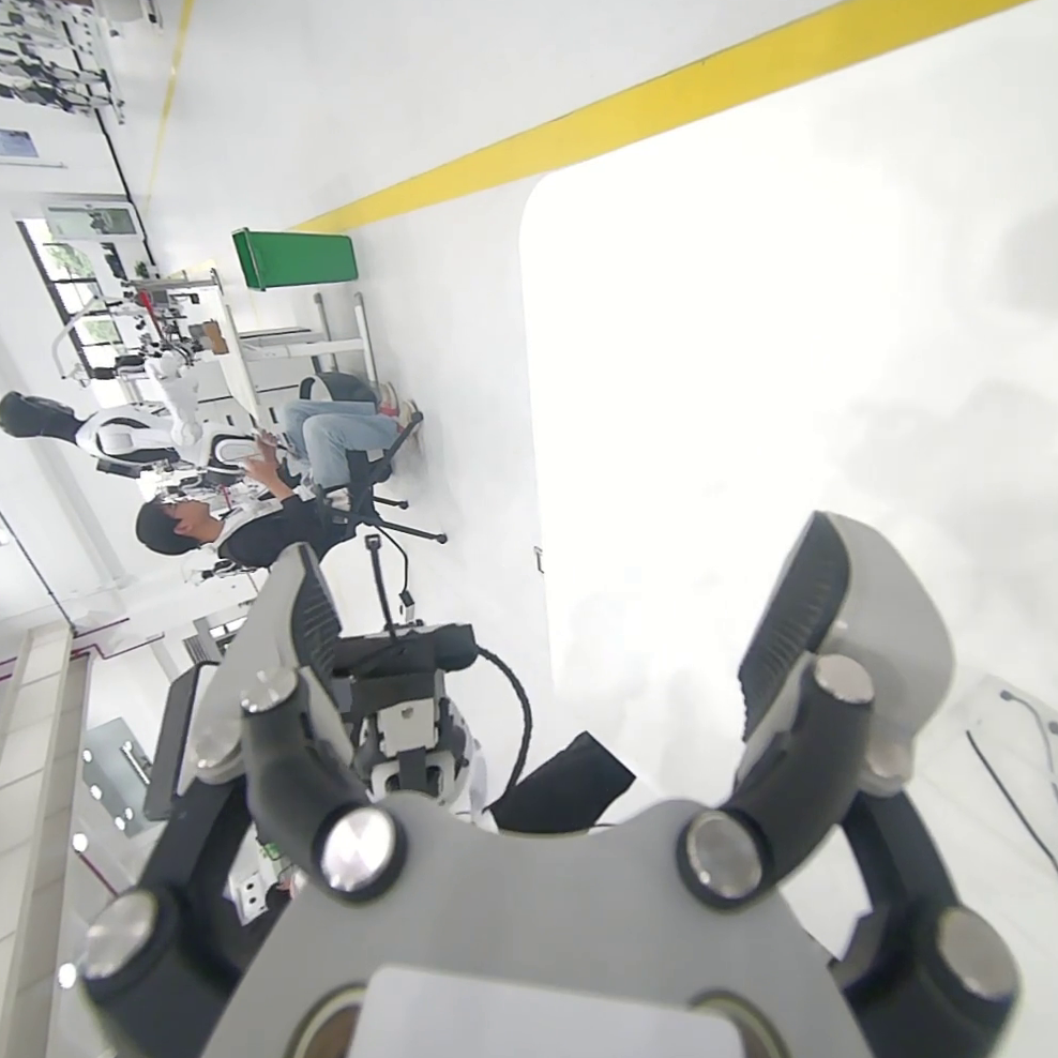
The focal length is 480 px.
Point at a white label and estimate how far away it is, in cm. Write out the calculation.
Position in the image: (440, 1042)
Edge pixels: (354, 1040), (740, 1040)
Apparent size = 740 - 354 = 386 px
Actual size ~ 3.6 cm
Distance from the camera = focal length * actual size / apparent size = 480 * 3.6 / 386 = 4.5 cm
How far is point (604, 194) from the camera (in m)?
0.334
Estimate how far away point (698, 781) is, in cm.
45.5
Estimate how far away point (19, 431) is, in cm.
201.5
